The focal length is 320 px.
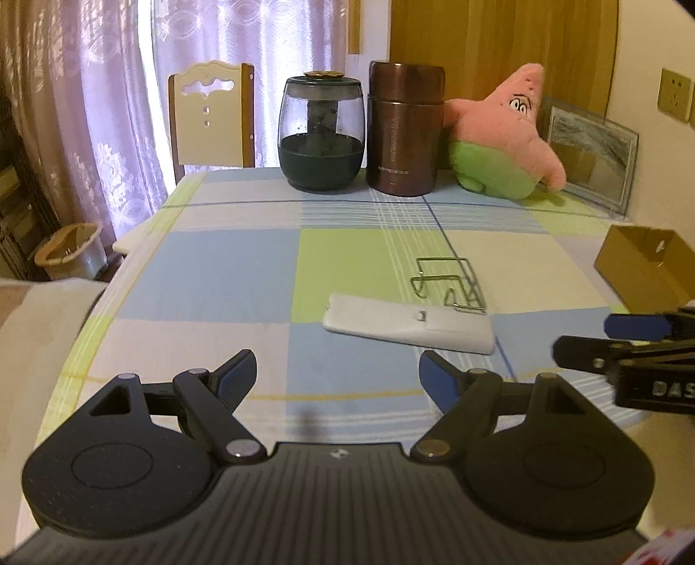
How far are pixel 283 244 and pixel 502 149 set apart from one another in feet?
1.08

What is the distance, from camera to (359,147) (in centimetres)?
44.0

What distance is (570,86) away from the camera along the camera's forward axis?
0.43 meters

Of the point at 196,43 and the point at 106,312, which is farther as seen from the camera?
the point at 196,43

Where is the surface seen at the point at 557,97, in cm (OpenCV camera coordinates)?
(41.9, -34.2, 44.3)

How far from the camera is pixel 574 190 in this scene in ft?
1.55

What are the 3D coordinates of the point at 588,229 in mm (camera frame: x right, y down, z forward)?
(404, -74, 404)

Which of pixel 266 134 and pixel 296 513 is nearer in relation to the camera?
pixel 296 513

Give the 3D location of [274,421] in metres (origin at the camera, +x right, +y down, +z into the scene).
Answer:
(-0.042, 0.096, 0.196)

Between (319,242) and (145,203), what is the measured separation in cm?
140.9

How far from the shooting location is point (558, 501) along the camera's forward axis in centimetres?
3.7

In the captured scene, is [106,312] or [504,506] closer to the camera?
[504,506]

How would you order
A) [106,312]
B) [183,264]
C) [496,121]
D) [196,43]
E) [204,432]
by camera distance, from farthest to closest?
[196,43], [496,121], [183,264], [106,312], [204,432]

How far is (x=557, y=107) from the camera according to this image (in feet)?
1.44

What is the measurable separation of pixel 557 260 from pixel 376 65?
1.121ft

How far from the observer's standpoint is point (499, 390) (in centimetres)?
8.4

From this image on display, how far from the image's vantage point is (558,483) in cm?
4.1

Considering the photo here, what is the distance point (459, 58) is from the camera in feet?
1.35

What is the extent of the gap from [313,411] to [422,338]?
10.2cm

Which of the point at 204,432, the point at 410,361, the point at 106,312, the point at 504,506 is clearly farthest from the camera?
the point at 106,312

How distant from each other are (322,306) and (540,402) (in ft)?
0.73

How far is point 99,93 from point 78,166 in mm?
409

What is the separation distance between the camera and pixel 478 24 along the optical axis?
371 mm
